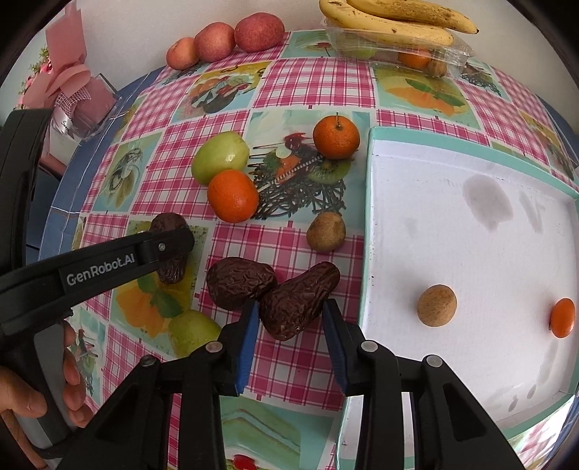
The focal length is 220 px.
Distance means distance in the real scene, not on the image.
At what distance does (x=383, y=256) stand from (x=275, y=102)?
0.182 meters

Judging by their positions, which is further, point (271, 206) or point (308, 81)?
point (308, 81)

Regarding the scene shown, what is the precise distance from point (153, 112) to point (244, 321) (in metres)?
0.344

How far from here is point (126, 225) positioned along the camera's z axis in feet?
0.661

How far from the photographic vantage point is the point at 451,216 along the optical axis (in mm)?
133

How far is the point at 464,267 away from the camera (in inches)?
4.83

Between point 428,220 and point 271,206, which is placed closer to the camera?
point 428,220

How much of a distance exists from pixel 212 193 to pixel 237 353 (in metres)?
0.108

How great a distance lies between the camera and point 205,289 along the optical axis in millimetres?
164

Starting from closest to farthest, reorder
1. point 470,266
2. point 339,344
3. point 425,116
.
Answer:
point 339,344 → point 470,266 → point 425,116

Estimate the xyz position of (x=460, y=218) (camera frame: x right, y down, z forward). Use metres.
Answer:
(0.131, -0.023, 0.131)

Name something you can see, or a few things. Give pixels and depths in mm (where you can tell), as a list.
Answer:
- green apple (220, 156): 151 mm
- small orange (563, 317)
- brown kiwi-like fruit (325, 231): 133 mm
- round brown fruit (436, 305): 104 mm
- pink gift box (87, 105)
- teal-rimmed white tray (369, 216)

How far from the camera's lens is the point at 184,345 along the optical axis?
0.387 feet

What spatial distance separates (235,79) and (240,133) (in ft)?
0.381

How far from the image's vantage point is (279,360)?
0.139 metres

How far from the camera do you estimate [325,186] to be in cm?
16.4

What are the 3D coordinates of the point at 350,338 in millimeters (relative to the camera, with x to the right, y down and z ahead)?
(26, 37, 85)

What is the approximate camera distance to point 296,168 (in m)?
0.173
